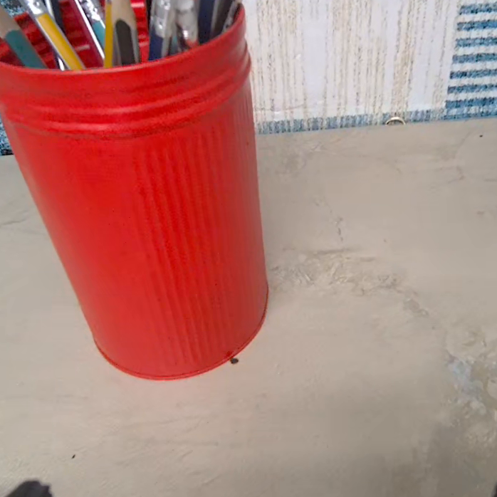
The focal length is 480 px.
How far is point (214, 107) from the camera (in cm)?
19.9
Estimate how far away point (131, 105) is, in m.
0.176
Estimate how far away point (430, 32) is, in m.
0.446
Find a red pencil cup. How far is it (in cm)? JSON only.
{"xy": [134, 143], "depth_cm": 18.3}
